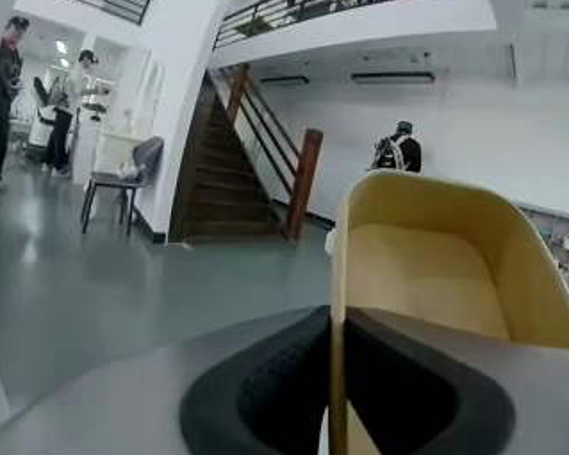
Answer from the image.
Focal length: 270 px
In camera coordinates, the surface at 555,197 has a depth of 1.94 metres.
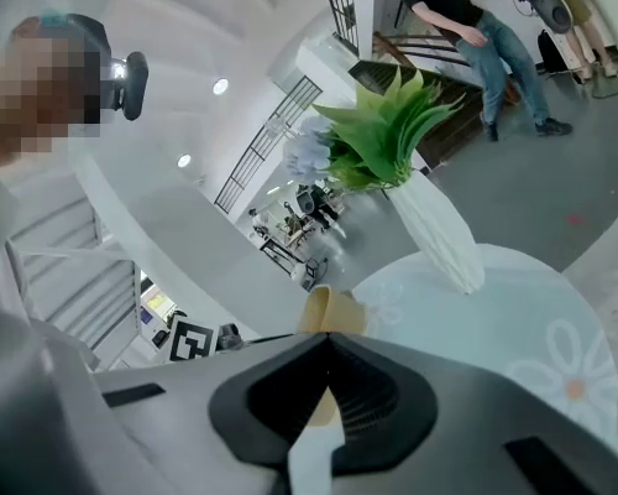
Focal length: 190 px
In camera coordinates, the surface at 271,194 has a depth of 5.60 metres.
